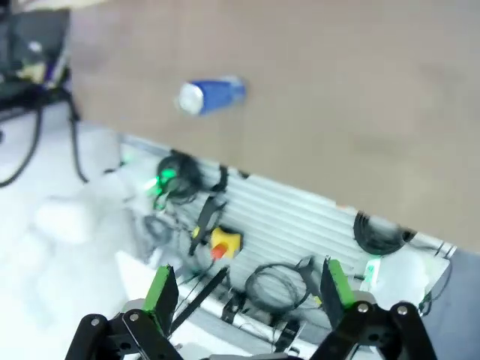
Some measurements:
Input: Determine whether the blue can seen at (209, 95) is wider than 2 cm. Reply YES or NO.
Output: YES.
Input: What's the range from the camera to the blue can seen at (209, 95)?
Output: 36.4 cm.
